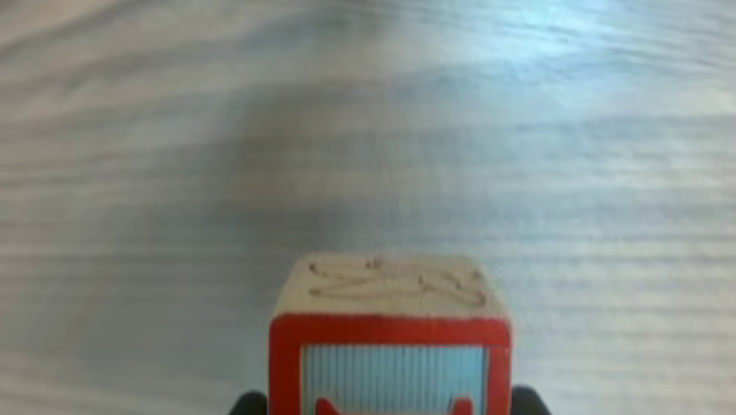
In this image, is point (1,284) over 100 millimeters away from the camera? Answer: yep
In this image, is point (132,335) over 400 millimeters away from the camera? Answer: nope
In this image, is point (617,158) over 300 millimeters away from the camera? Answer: nope
